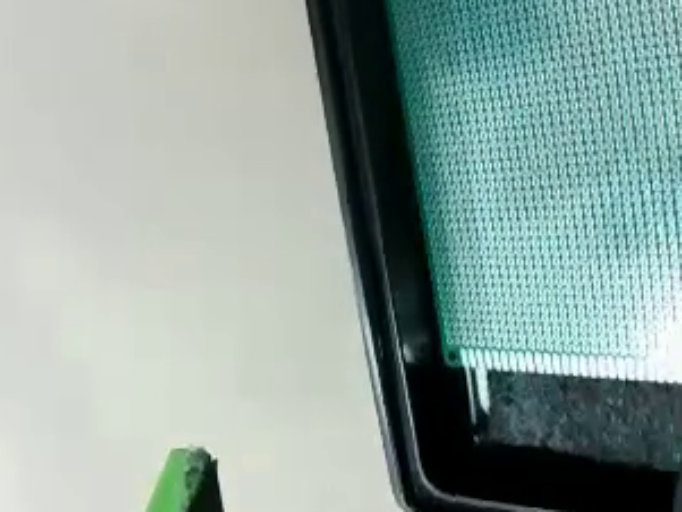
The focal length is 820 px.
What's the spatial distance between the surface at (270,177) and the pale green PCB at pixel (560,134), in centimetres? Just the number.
10.4
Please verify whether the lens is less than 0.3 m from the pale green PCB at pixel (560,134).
Yes
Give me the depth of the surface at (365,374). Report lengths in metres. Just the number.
0.259
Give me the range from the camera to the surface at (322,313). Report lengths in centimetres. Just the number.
26.2
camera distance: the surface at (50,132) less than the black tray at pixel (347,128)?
No
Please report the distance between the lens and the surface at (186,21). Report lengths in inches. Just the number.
10.3
